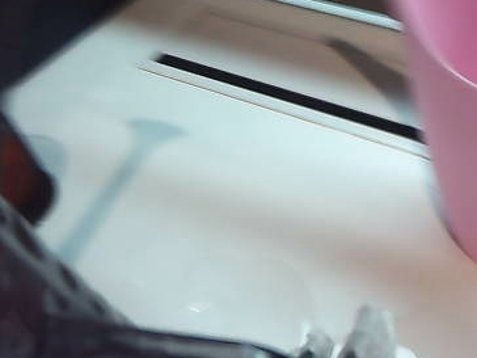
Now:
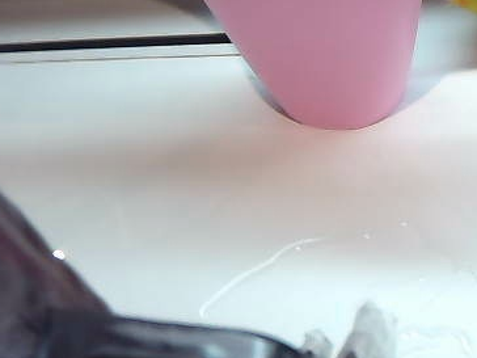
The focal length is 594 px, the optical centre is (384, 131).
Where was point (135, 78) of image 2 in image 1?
[326, 149]
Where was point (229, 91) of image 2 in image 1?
[409, 192]
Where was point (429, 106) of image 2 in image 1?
out of view
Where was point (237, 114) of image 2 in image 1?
[413, 225]
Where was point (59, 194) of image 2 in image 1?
[260, 259]
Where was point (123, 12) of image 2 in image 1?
[319, 66]
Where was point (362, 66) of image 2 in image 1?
out of view
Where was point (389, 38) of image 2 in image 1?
out of view
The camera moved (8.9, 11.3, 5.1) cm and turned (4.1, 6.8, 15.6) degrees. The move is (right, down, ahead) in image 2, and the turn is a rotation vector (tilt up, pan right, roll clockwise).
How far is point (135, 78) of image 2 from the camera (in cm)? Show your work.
Match in image 1: (326, 149)
Lens distortion: small
Without the rotation = (326, 149) rotated by (-4.1, -6.8, -15.6) degrees = (267, 217)
Disparity in y = 217 - 78 = 139 px
Pixels from centre = 217 - 131 = 86 px
Depth = (focal length * move down - pixels from centre * move ahead) / disparity = (594 * 11.3 - 86 * 5.1) / 139 = (6712.2 - 438.6) / 139 = 6273.6 / 139 = 45.1 cm
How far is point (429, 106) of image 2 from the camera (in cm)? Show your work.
Match in image 1: out of view, so can't triangulate
Depth by eye: about 36.7 cm
